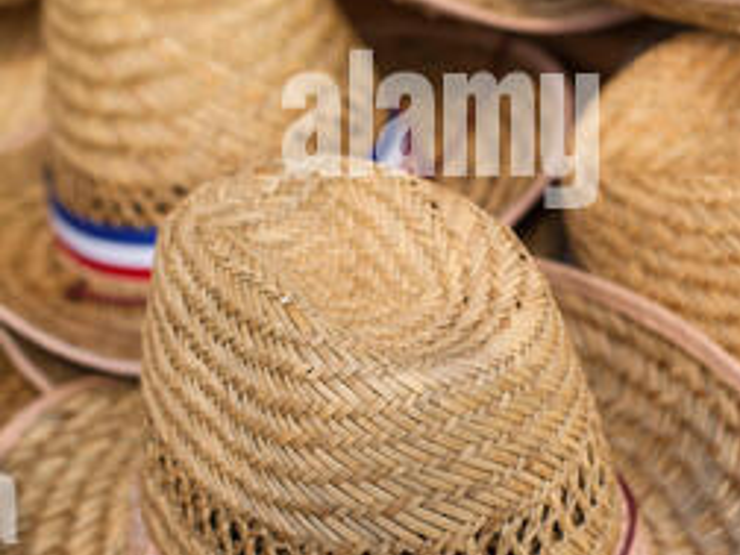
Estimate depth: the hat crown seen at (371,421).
Relative to the camera, the hat crown seen at (371,421) sits at a depth of 28.0 inches.
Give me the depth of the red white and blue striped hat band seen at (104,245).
The distance between the camera and the red white and blue striped hat band seen at (104,245) comes out to 36.6 inches.
